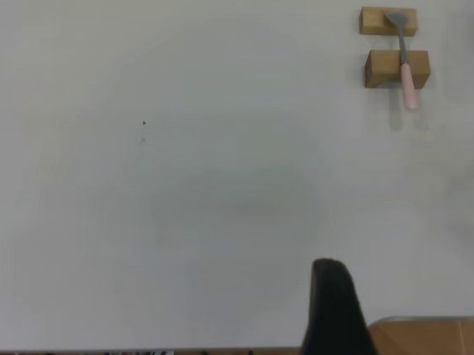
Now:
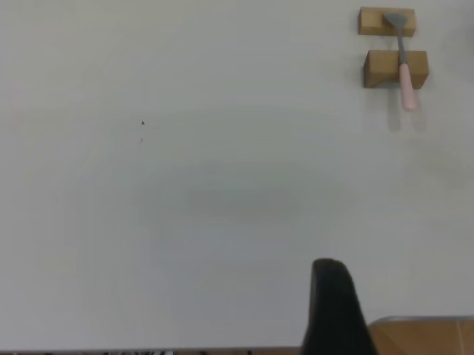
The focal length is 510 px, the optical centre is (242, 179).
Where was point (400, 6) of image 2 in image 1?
[402, 6]
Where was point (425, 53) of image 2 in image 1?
[426, 52]
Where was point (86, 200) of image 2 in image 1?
[88, 200]
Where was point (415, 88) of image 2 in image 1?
[416, 87]
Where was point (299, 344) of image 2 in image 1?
on the gripper
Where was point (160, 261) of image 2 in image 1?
[161, 262]
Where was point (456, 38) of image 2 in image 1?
[458, 37]
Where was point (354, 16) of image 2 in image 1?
[355, 16]
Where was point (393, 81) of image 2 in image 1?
[394, 81]
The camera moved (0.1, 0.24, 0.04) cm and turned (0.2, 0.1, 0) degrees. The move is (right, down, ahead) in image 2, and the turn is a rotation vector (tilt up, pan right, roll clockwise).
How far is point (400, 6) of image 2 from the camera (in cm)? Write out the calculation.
In image 1: (402, 6)
Lens distortion: small
With the camera's turn undone = (402, 6) rotated by (-0.2, -0.1, 0) degrees = (401, 8)
Shift in y = 8 - 6 = 2 px, too small to triangulate
Estimated depth ≈ 62.3 cm
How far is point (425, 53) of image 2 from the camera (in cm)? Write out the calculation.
In image 1: (426, 52)
Lens distortion: small
With the camera's turn undone = (426, 52) rotated by (-0.2, -0.1, 0) degrees = (425, 54)
Shift in y = 54 - 53 = 1 px, too small to triangulate
Estimated depth ≈ 54.9 cm
